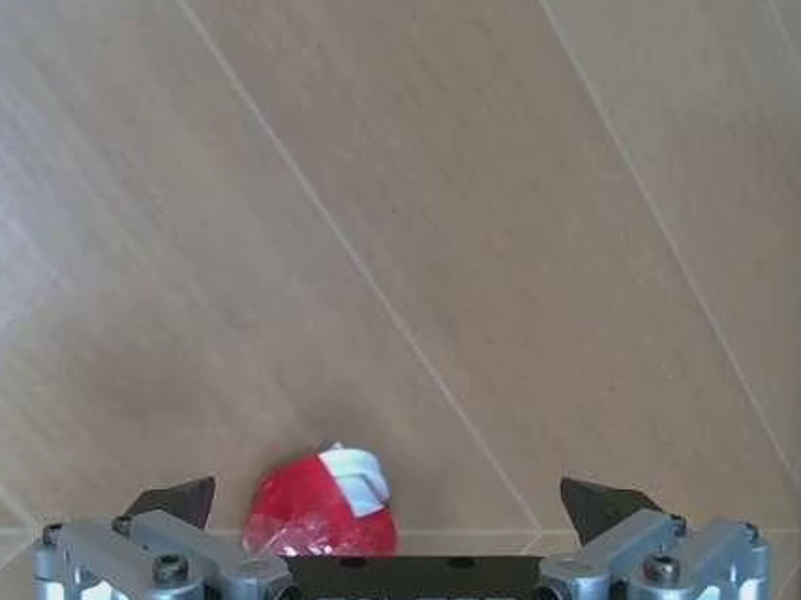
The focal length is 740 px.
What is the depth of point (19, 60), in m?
0.23
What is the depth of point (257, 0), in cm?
26.6
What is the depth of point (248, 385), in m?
0.27
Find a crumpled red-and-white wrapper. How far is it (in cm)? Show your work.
Pixel: (321, 509)
Edge pixels: (253, 501), (388, 499)
Apparent span = sqrt((388 - 253)**2 + (501 - 499)**2) = 135 px
Physical span ~ 4.6 cm
Distance = focal length * physical span / apparent span = 740 * 4.6 / 135 = 25.2 cm
